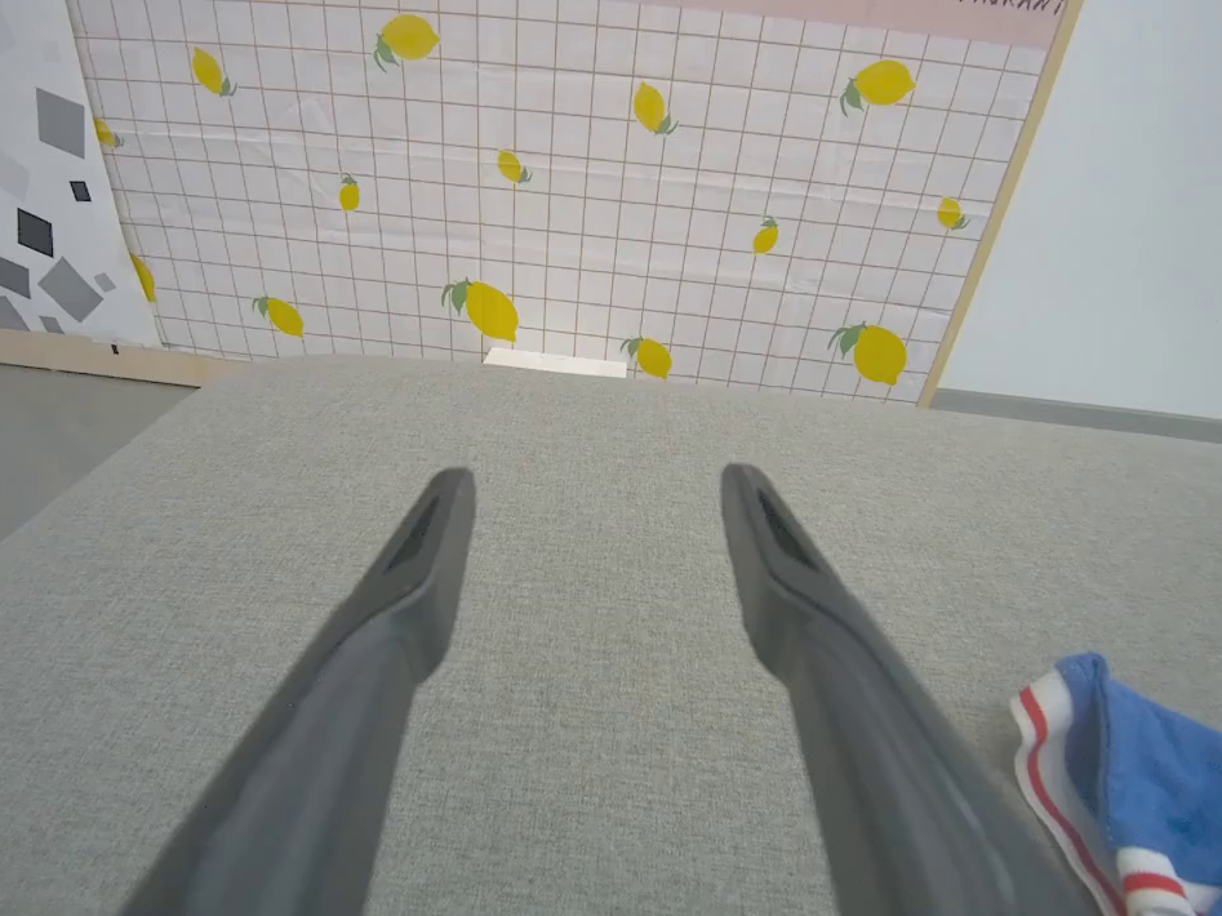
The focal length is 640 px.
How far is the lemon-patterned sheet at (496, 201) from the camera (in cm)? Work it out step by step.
True size ~ 117.1 cm
Edge pixels: (118, 201), (994, 201)
Size in pixels = 994 - 118 = 876 px
Depth = focal length * true size / size in pixels = 640 * 117.1 / 876 = 85.6 cm
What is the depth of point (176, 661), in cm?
24.2
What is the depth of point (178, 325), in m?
0.993
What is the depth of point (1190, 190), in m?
0.866
